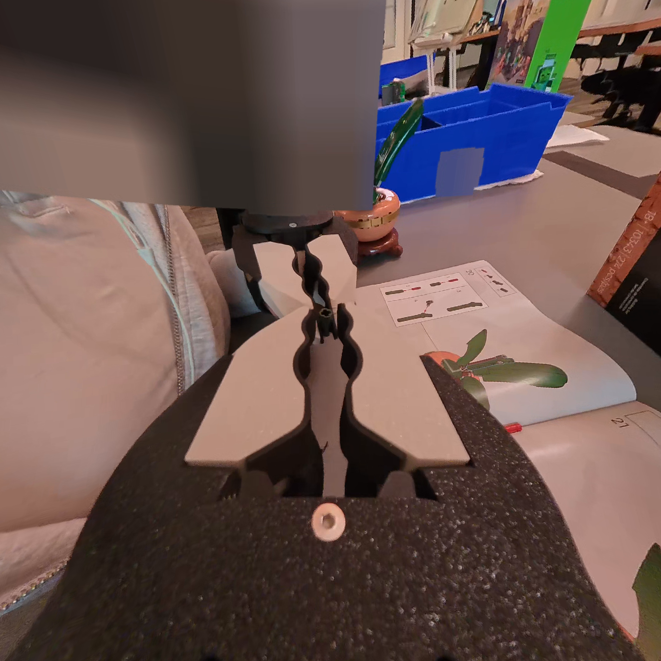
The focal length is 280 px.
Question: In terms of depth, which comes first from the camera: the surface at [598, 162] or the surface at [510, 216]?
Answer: Going with the surface at [510, 216].

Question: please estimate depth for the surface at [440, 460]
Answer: About 6.4 cm from the camera.

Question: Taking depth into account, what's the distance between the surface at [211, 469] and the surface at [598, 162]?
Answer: Roughly 71.1 cm.

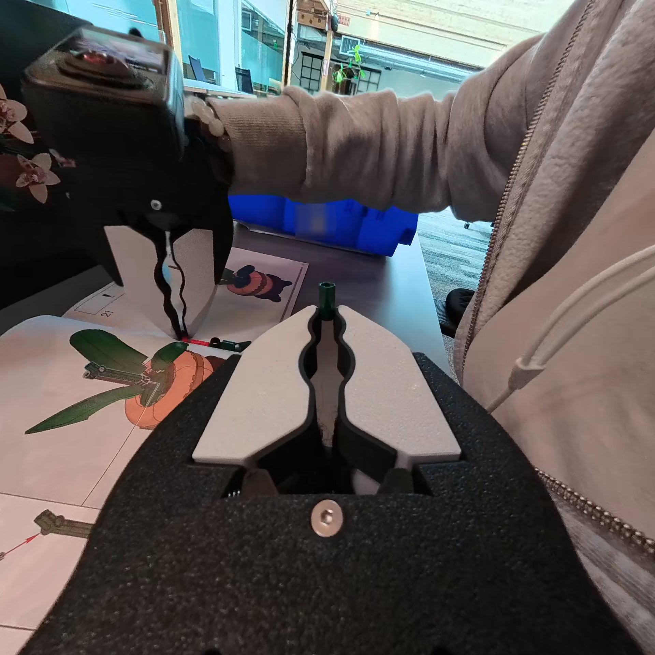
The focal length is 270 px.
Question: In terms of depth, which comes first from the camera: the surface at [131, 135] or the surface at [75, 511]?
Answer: Going with the surface at [131, 135].

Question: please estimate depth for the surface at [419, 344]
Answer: About 29.0 cm from the camera.

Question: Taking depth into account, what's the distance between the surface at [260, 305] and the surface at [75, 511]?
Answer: Roughly 19.8 cm.

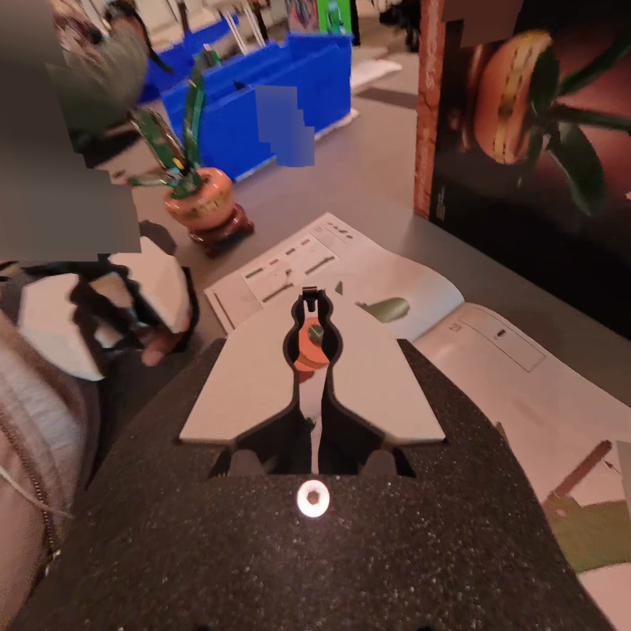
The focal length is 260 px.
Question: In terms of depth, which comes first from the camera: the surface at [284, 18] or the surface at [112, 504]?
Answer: Going with the surface at [112, 504].

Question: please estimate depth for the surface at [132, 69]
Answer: About 66.6 cm from the camera.

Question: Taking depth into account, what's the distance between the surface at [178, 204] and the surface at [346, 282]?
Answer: Roughly 20.5 cm.

